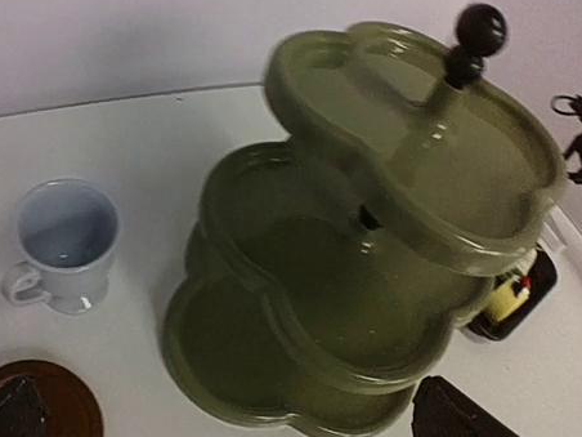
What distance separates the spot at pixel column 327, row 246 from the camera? That's 12.5 inches.
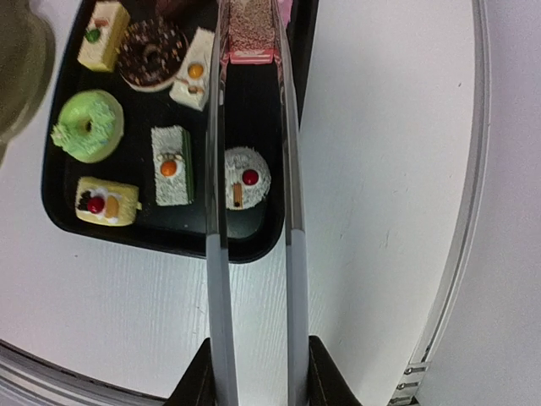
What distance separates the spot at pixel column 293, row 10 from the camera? That's 9.8 inches.
